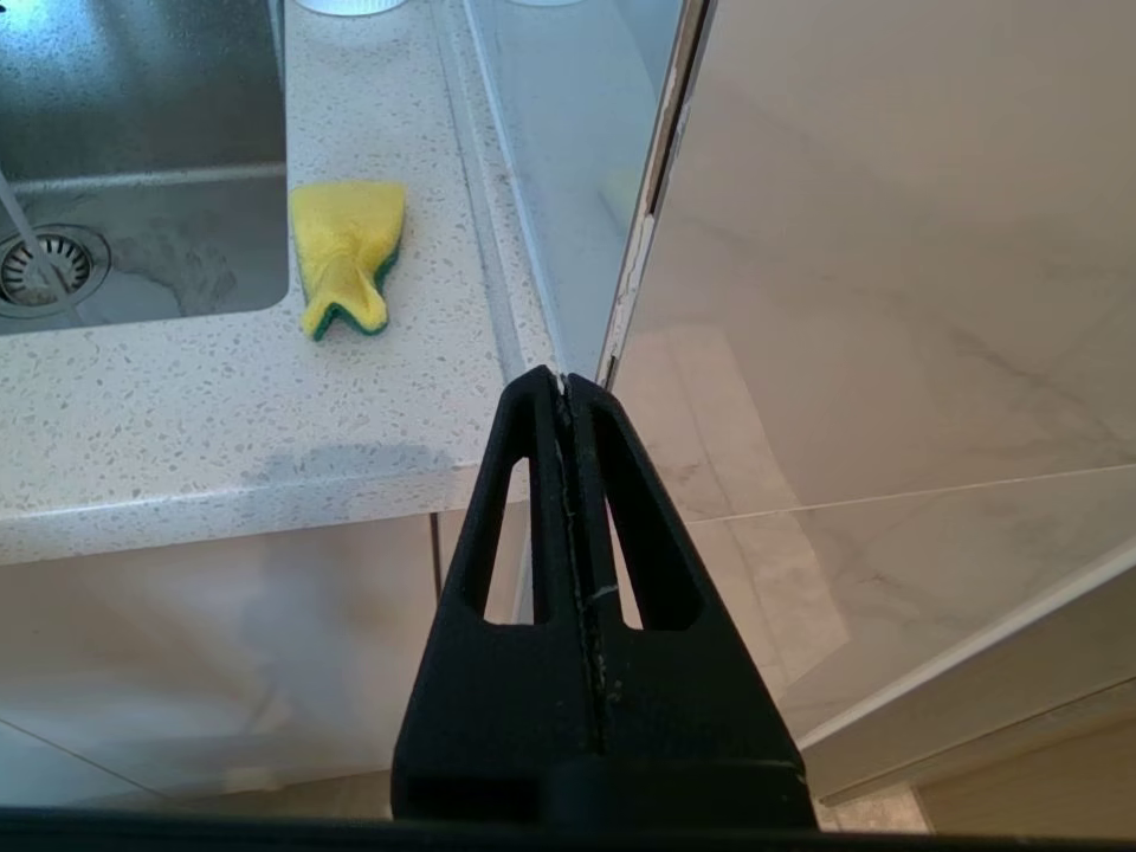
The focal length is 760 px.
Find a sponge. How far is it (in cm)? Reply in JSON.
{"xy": [349, 211], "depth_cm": 38.7}
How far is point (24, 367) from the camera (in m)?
0.351
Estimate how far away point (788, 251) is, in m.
0.209
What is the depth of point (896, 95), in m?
0.170
